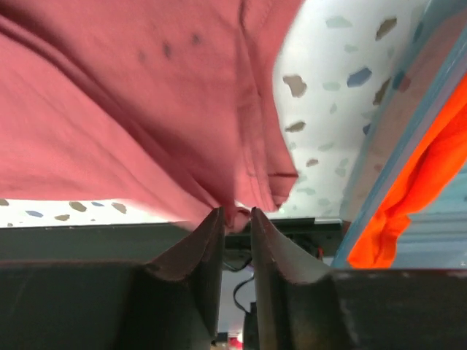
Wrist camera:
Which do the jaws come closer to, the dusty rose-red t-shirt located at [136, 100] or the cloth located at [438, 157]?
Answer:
The dusty rose-red t-shirt.
